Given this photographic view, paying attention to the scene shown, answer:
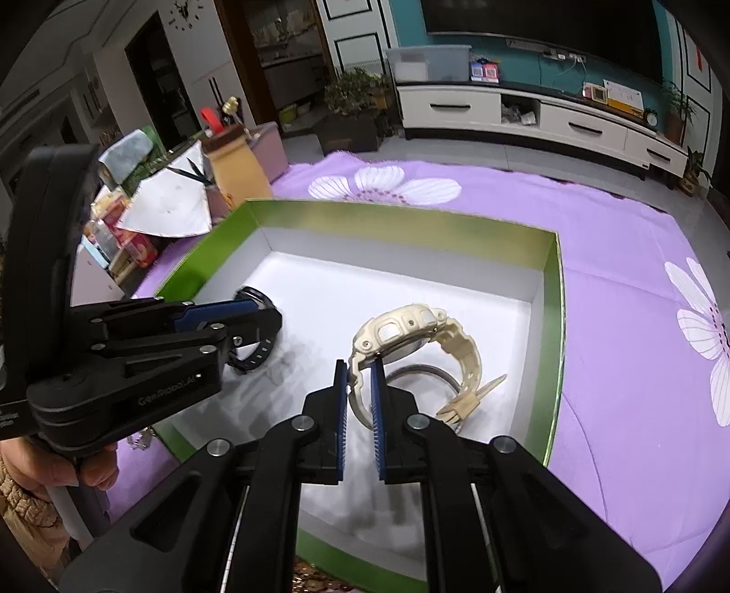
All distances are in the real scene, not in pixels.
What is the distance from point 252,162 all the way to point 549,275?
35.4 cm

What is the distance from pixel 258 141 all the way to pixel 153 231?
22.0 centimetres

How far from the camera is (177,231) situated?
1.080 ft

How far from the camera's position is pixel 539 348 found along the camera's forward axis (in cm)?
13.7

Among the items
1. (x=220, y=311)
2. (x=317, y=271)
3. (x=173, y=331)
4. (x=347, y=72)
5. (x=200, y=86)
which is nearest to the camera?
(x=173, y=331)

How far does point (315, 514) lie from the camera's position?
0.131 m

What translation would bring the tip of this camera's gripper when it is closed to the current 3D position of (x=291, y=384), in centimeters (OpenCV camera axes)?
(-5.2, 2.9, 6.7)

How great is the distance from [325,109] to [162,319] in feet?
11.438

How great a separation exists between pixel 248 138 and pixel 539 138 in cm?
163.3

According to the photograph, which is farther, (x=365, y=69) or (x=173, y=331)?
(x=365, y=69)

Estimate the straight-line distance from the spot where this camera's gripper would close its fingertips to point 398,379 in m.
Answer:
0.061

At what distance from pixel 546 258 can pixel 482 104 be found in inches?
62.21

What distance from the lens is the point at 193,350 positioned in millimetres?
96

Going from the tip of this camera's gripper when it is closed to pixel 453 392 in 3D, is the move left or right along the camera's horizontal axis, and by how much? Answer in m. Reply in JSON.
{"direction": "right", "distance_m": 0.059}

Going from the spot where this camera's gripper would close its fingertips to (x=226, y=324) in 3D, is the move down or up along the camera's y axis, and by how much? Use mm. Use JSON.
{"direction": "up", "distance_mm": 22}

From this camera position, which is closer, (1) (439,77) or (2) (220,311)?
(2) (220,311)

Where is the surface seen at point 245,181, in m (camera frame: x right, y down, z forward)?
(-0.151, -0.150, 0.323)

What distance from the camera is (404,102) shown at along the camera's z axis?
4.456 ft

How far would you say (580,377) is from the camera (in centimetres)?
14.9

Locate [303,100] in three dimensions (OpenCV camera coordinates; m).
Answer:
(-0.704, -2.382, 2.750)

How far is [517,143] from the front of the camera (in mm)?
1304

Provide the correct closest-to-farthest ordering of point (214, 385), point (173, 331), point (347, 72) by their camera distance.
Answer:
point (214, 385)
point (173, 331)
point (347, 72)

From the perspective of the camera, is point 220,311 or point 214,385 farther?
point 220,311

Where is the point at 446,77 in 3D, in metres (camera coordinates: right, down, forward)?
(0.484, -1.243, 1.182)

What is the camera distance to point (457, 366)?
0.179 meters

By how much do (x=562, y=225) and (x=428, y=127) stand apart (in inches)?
61.38

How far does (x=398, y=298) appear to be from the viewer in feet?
0.746
